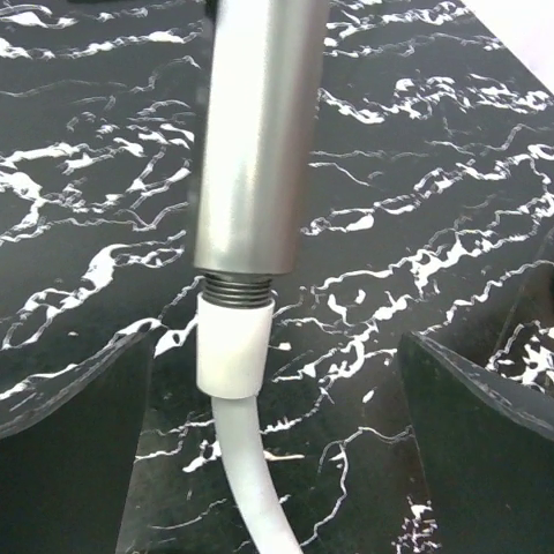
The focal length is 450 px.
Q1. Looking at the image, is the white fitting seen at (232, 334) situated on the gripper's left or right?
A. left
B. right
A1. A.

